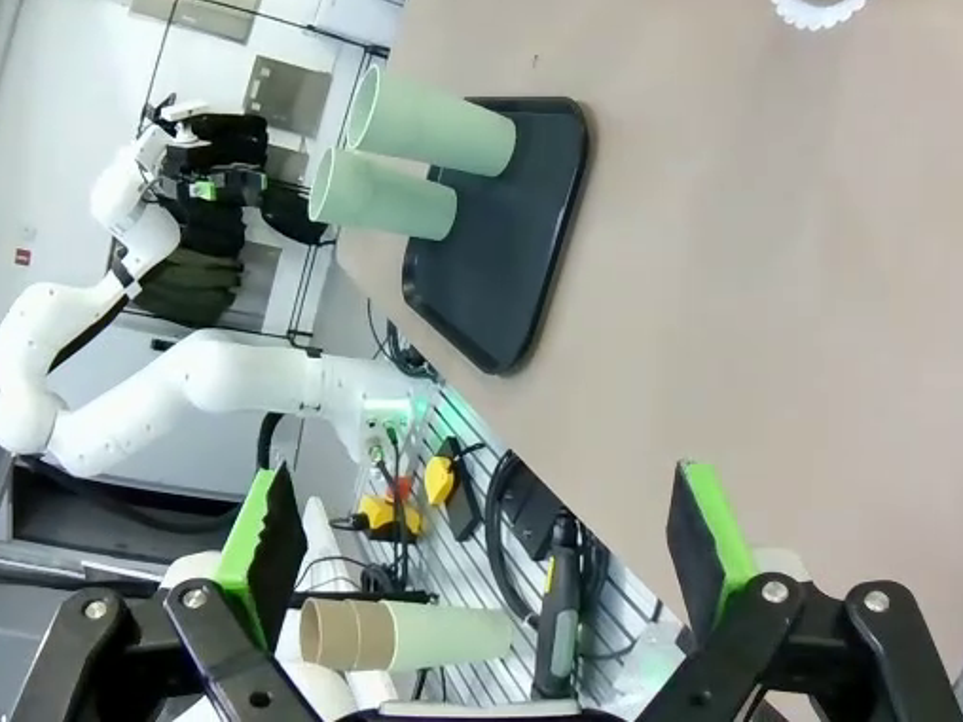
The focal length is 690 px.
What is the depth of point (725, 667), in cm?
7.9
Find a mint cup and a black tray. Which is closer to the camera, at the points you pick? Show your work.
Mint cup: pixel (408, 120), depth: about 63.4 cm
Black tray: pixel (478, 285), depth: about 71.4 cm
Comparison: 63.4 < 71.4
Closer: mint cup
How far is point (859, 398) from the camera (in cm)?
31.2
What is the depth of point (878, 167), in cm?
32.2
